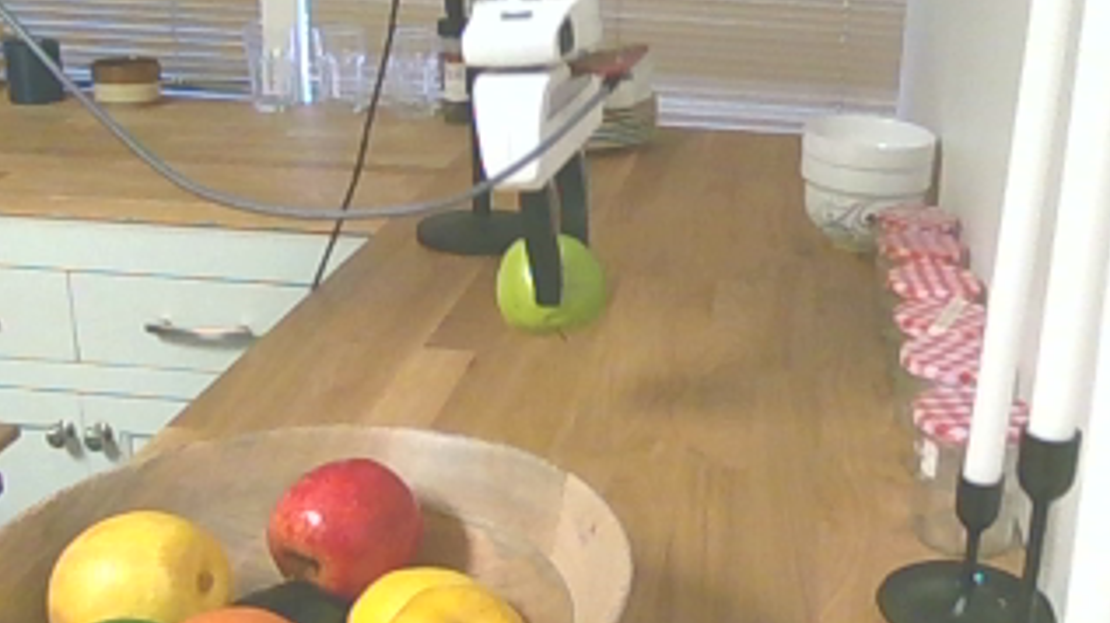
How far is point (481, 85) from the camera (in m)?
0.881
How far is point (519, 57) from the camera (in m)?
0.873
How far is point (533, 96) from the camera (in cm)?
87.4
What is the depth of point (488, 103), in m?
0.879
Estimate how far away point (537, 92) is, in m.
0.874
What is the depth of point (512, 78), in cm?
87.8
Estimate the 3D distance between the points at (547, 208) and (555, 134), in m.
0.052
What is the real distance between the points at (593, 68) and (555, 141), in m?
0.125
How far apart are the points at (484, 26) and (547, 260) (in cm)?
17.1
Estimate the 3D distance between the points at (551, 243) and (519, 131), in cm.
10.5
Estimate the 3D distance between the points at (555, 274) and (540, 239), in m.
0.029
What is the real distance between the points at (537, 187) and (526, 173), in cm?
4.8
